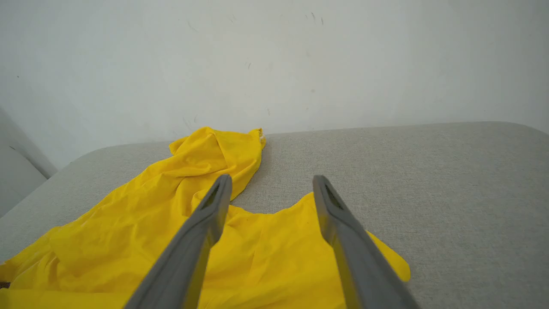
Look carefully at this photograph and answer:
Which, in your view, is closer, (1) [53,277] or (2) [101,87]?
(1) [53,277]

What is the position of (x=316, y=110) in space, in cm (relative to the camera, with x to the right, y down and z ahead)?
(11.6, -11.8, 57.2)

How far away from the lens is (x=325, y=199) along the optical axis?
9.2 centimetres

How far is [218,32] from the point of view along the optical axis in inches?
18.97

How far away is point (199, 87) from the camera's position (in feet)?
1.875

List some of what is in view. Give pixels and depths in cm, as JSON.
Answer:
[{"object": "garment", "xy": [128, 232], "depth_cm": 23.7}]

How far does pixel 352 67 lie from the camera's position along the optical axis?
494 mm

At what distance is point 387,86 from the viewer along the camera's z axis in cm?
51.3

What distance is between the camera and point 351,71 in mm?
499

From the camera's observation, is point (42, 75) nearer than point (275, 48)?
No

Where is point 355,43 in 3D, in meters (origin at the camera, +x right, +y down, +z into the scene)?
(0.181, -0.243, 0.462)

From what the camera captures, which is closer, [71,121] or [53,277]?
[53,277]

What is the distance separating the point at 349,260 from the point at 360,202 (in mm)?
217

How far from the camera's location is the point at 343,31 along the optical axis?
1.476 ft

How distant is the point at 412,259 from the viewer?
0.201 metres

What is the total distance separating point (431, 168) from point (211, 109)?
0.533 m

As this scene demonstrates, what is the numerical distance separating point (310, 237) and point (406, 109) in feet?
1.576

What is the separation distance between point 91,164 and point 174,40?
0.351 metres
